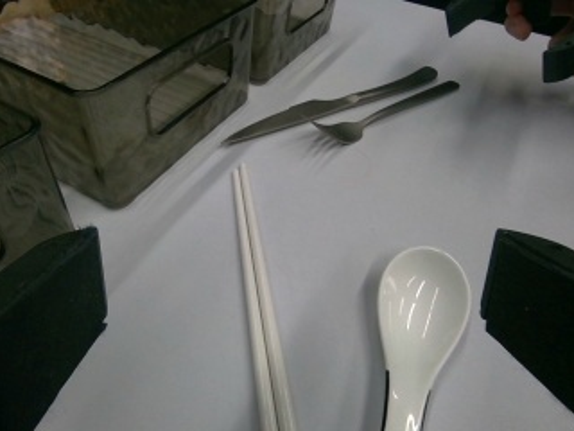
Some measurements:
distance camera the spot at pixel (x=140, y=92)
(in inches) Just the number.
7.5
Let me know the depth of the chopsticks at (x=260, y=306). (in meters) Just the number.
0.195
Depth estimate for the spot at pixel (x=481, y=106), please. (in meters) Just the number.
0.348
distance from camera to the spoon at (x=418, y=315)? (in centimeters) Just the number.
20.1
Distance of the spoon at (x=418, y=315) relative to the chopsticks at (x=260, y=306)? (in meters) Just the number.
0.080
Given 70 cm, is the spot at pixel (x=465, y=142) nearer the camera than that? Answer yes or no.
Yes.
